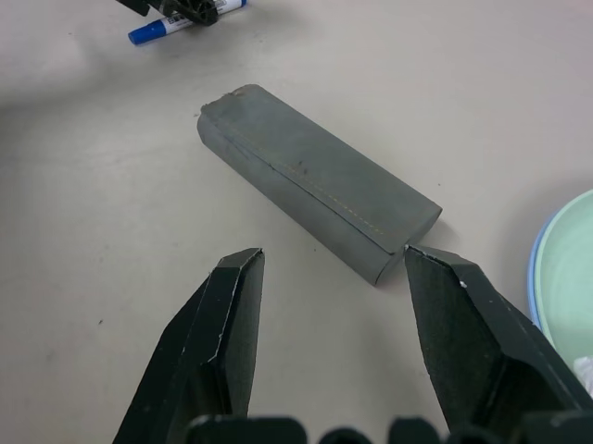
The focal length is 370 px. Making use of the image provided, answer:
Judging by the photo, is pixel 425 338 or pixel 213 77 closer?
pixel 425 338

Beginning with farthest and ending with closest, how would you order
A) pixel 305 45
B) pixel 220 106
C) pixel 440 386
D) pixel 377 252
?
pixel 305 45
pixel 220 106
pixel 377 252
pixel 440 386

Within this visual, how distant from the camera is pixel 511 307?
6.8 centimetres

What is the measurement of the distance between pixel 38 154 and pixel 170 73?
0.104 meters

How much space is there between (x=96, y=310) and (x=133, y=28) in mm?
239

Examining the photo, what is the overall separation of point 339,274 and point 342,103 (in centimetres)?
13.1

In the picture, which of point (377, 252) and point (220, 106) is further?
point (220, 106)

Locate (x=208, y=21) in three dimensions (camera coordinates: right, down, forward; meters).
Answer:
(-0.067, -0.161, 0.290)

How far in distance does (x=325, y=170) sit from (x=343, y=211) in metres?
0.027

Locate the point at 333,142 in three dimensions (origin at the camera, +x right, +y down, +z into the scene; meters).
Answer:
(0.022, -0.043, 0.199)

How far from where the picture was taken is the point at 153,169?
217 millimetres

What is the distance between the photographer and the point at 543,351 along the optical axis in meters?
0.061

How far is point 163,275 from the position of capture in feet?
0.579

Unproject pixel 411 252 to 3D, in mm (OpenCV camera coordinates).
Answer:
(34, 9, 104)

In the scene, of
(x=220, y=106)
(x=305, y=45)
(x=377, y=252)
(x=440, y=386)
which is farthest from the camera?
(x=305, y=45)

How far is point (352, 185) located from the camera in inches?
7.13

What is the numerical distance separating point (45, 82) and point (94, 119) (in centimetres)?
5.6

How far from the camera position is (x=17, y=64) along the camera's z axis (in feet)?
0.863

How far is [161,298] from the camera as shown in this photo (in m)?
0.169

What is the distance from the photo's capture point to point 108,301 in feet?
0.547

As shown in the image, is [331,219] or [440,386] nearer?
[440,386]

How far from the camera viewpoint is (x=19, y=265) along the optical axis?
0.176 metres
